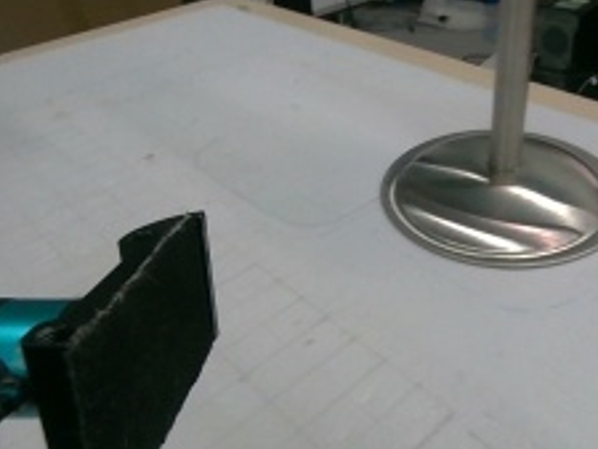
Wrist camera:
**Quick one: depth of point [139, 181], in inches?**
16.0 in

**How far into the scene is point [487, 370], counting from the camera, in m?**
0.237 m

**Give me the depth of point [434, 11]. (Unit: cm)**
258.9 cm

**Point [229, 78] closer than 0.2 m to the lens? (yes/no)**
no

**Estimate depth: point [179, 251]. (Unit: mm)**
90 mm

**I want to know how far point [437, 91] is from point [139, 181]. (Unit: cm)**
24.4 cm

